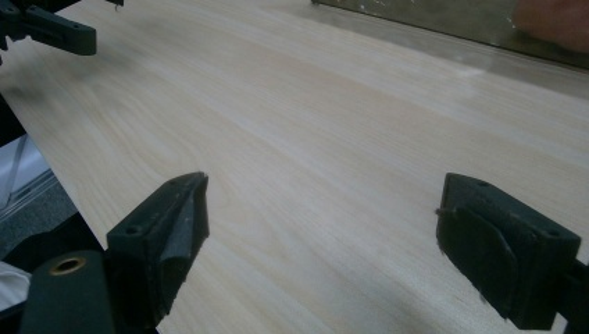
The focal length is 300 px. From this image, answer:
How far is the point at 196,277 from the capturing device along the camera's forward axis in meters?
0.152

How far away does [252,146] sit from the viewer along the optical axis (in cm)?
19.9

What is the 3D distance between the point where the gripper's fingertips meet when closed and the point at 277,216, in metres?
0.059

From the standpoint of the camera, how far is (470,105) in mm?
188

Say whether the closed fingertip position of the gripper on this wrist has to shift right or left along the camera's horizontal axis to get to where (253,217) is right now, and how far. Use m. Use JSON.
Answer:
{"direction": "left", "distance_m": 0.031}

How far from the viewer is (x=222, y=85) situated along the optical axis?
0.806 feet

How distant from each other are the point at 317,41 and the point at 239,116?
0.338ft

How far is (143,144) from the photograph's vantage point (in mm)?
219

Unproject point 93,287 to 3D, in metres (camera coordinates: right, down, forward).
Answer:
(-0.036, 0.022, 0.054)

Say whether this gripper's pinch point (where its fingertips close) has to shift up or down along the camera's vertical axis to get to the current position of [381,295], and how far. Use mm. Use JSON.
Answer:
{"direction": "down", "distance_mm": 50}

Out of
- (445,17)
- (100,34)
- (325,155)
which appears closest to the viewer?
(325,155)

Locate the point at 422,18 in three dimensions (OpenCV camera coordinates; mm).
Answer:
(100, -115, 234)

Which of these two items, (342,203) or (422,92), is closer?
(342,203)

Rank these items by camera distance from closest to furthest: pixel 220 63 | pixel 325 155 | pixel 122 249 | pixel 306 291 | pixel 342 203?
pixel 122 249 → pixel 306 291 → pixel 342 203 → pixel 325 155 → pixel 220 63

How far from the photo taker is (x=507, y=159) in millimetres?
161

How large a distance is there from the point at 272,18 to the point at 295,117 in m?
0.147

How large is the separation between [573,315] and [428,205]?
94mm

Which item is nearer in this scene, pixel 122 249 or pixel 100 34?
pixel 122 249

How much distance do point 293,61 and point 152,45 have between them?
0.163 metres

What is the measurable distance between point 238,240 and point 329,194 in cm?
5.5

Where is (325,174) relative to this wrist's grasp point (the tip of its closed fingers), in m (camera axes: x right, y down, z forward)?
(0.010, -0.002, 0.063)

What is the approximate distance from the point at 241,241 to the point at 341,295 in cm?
5.8

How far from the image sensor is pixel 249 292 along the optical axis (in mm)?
142

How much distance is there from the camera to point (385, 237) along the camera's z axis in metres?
0.148

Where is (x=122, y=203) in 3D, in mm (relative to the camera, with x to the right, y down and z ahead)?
(-107, 23, 188)

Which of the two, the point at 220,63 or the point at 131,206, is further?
the point at 220,63

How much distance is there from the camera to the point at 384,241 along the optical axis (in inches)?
5.76
